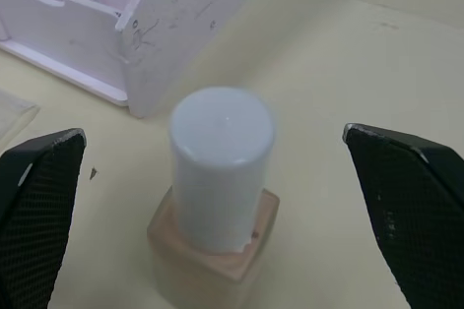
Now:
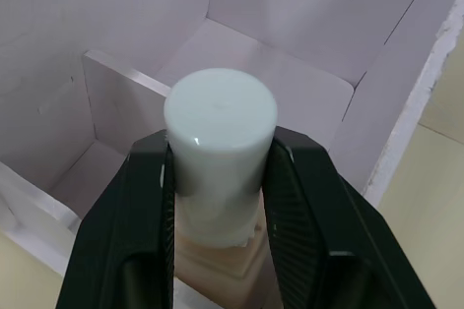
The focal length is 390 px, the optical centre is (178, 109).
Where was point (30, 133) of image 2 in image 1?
out of view
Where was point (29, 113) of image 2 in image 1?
out of view
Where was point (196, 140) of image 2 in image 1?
moved
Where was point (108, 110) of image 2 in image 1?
out of view
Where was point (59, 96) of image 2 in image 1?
out of view
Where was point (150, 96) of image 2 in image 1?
out of view
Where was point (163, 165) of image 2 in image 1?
on the gripper
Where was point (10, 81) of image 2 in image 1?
out of view
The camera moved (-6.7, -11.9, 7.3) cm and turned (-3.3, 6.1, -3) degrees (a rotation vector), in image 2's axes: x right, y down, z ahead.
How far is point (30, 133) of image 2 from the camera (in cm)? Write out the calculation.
In image 1: out of view, so can't triangulate
Depth by eye ≈ 14.4 cm
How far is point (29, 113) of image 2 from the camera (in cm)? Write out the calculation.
In image 1: out of view, so can't triangulate
Depth by eye ≈ 13.7 cm
